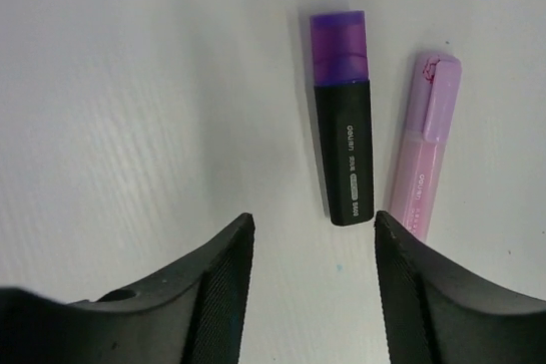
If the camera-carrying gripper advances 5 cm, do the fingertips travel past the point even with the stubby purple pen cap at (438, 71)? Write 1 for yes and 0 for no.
0
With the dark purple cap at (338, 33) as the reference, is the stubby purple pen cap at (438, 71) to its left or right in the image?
Right.
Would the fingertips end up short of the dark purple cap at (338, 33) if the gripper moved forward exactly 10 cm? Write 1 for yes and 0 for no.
0
